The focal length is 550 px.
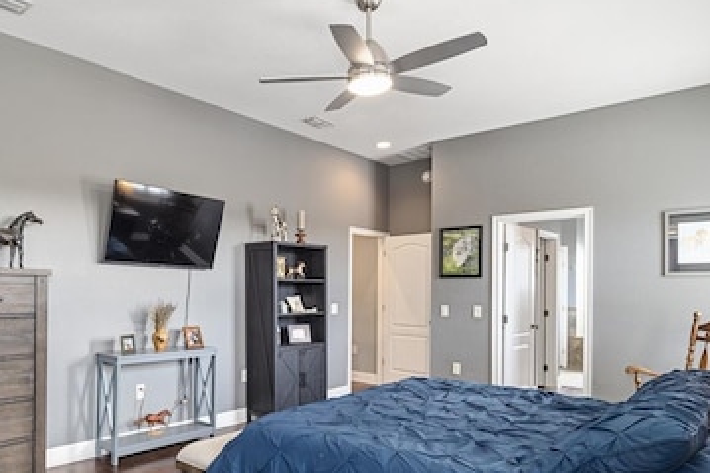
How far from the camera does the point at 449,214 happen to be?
6258mm

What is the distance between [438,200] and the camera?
634 cm

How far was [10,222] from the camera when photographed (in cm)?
330

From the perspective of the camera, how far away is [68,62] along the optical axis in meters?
3.80

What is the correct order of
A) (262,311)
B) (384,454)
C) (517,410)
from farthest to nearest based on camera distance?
(262,311) > (517,410) > (384,454)

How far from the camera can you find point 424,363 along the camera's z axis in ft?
22.9

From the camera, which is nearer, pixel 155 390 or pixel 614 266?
pixel 155 390

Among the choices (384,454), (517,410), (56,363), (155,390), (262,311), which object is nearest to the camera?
(384,454)

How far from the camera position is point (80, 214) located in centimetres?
378

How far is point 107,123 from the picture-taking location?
404 cm

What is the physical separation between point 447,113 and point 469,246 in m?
1.44

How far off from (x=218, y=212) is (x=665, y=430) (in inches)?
147

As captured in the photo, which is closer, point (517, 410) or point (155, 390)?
point (517, 410)

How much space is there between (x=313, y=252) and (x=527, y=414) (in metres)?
3.22

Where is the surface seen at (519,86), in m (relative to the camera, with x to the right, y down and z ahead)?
(1.24, -1.15, 4.85)

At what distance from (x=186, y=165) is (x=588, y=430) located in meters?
3.72

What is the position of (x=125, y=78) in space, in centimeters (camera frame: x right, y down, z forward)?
(-180, -123, 419)

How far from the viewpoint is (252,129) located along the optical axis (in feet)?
17.7

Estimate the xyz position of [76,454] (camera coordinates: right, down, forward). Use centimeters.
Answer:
(-202, 158, 356)

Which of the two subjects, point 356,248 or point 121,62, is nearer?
point 121,62

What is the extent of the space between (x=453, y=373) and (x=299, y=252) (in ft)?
6.84

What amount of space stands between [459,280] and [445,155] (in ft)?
4.42

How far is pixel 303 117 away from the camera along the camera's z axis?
214 inches
